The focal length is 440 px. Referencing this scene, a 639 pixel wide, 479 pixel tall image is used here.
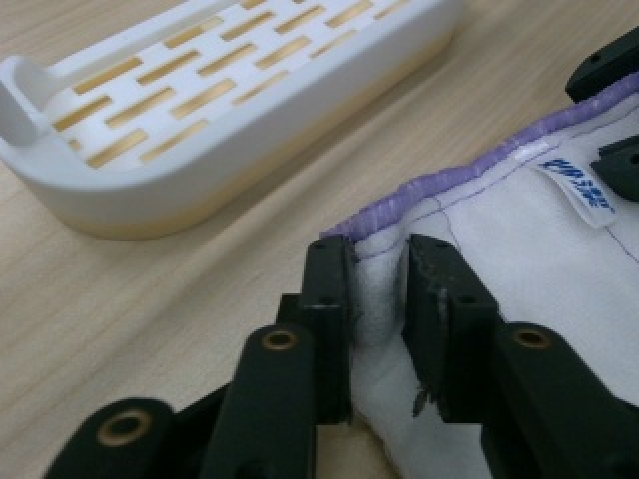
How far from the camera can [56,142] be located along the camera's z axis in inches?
4.16

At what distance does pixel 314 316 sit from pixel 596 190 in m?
0.081

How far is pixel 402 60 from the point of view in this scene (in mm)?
144

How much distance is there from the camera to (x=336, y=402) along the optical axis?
0.074 meters

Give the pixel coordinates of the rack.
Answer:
(218, 110)

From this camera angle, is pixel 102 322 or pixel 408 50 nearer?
pixel 102 322

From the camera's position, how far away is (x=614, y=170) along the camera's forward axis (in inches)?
3.98

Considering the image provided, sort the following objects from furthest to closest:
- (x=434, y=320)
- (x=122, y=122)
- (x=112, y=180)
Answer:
1. (x=122, y=122)
2. (x=112, y=180)
3. (x=434, y=320)

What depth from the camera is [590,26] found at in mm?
174

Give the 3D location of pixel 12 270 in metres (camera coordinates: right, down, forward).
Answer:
(-0.080, 0.008, 0.118)

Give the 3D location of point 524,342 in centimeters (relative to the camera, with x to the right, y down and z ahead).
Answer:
(3.1, 1.6, 6.4)

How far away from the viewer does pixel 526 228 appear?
0.336 feet

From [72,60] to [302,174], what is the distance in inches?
3.02

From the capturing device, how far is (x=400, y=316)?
95 mm

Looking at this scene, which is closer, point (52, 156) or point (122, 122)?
point (52, 156)

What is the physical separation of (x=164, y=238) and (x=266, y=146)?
38 millimetres

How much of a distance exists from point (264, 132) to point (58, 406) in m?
0.082

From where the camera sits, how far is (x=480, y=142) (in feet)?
0.467
